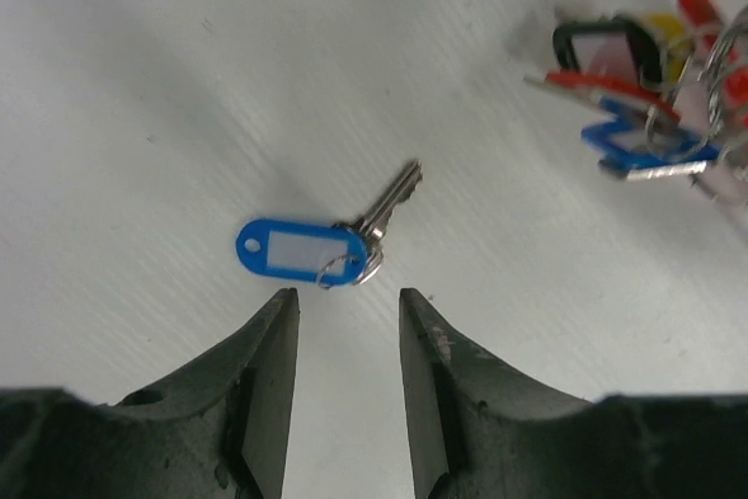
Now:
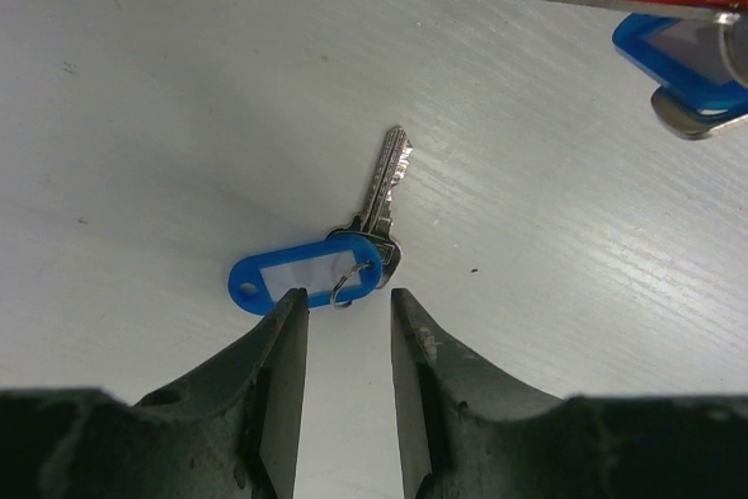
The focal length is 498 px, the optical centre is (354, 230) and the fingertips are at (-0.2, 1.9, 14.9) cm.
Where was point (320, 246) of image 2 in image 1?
[324, 231]
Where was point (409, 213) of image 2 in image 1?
[400, 230]
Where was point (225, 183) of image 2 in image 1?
[274, 153]
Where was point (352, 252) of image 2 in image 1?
[346, 243]
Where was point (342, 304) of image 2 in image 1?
[325, 286]
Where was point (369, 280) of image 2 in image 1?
[351, 272]
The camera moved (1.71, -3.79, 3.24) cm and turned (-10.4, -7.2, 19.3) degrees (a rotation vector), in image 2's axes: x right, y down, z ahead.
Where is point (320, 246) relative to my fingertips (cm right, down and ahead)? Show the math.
Match in image 1: (324, 231)
Lens distortion: small
Corrected for the turn = (324, 231) rotated by (10.4, 7.2, -19.3) degrees = (372, 141)
Parallax in y = 141 − 246 = -105 px
Pixels from centre = 141 − 230 = -89 px
Depth = (focal length × move down − pixels from centre × move ahead) ÷ parallax = (498 × (-3.79) − (-89) × 3.24) ÷ (-105) = (-1887.42 − (-288.36)) ÷ (-105) = -1599.06 ÷ (-105) = 15.2 cm
Right of the camera = (x − centre x) × depth ÷ focal length = (320 − 354) × 15.2 ÷ 498 = -1.0 cm
Down from the camera = (y − centre y) × depth ÷ focal length = (246 − 230) × 15.2 ÷ 498 = 0.5 cm
From the fingertips = (right, down, depth) − fingertips = (-1.0, 0.5, 15.2) − (-0.2, 1.9, 14.9) = (-0.8, -1.4, 0.3) cm
If I closed now, would that point be between the fingertips? maybe
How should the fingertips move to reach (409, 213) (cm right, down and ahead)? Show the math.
Match in image 1: (400, 230)
Lens distortion: small
Corrected for the turn = (400, 230) rotated by (10.4, 7.2, -19.3) degrees = (446, 113)
Parallax in y = 113 − 213 = -100 px
Pixels from centre = 113 − 230 = -117 px
Depth = (focal length × move down − pixels from centre × move ahead) ÷ parallax = (498 × (-3.79) − (-117) × 3.24) ÷ (-100) = (-1887.42 − (-379.08)) ÷ (-100) = -1508.34 ÷ (-100) = 15.1 cm
Right of the camera = (x − centre x) × depth ÷ focal length = (409 − 354) × 15.1 ÷ 498 = 1.7 cm
Down from the camera = (y − centre y) × depth ÷ focal length = (213 − 230) × 15.1 ÷ 498 = -0.5 cm
From the fingertips = (right, down, depth) − fingertips = (1.7, -0.5, 15.1) − (-0.2, 1.9, 14.9) = (1.9, -2.4, 0.2) cm
If I closed now, would that point be between the fingertips? no
